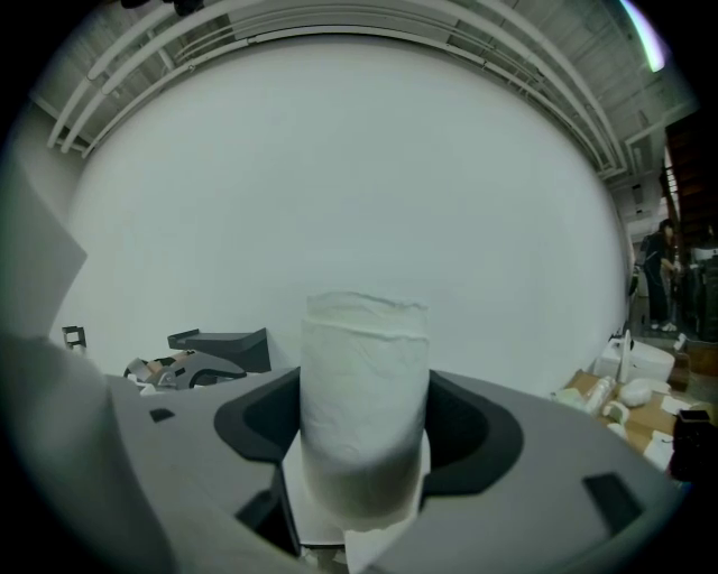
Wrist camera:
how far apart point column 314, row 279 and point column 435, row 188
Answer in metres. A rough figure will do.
0.35 m
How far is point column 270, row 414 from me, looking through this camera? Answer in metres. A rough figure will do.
0.06 m
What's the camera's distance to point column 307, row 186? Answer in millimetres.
328 mm
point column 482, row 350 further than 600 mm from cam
nope
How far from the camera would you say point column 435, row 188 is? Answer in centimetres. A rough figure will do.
36 cm
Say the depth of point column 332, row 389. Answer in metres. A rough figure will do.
0.08 m
